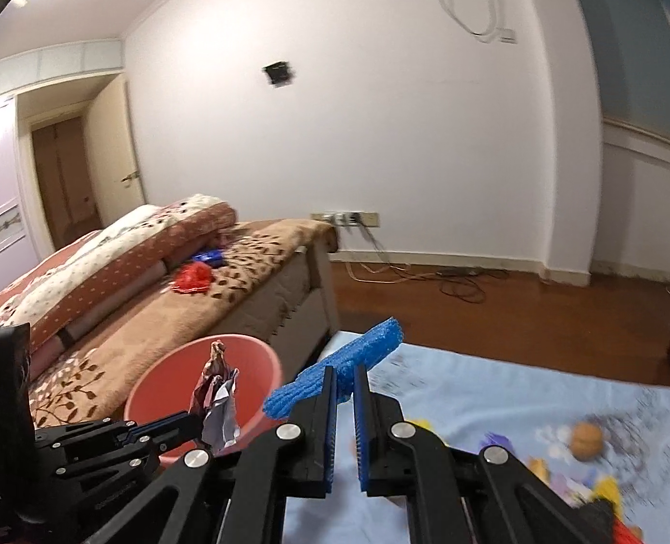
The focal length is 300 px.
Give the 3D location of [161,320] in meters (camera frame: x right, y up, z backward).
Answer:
(-0.353, -0.090, -0.527)

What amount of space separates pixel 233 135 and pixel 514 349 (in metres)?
2.05

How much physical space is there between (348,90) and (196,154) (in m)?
1.26

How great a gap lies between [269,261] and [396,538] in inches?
27.16

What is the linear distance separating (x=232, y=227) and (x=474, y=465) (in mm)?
1080

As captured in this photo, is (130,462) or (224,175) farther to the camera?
(224,175)

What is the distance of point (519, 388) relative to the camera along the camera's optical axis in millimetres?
271

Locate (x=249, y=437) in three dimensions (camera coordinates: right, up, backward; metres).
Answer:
(-0.085, -0.158, -0.248)

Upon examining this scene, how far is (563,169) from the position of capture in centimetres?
107.6

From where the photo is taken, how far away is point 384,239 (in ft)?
5.80

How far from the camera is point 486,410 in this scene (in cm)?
26.3

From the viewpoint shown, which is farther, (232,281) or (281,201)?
(281,201)

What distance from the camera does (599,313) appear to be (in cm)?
104.1

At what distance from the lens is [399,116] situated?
1418 millimetres

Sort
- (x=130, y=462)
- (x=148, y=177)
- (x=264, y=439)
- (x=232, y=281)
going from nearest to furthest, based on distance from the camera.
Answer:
(x=264, y=439) → (x=130, y=462) → (x=232, y=281) → (x=148, y=177)

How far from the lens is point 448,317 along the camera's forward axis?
124.7cm

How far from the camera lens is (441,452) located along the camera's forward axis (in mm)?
64
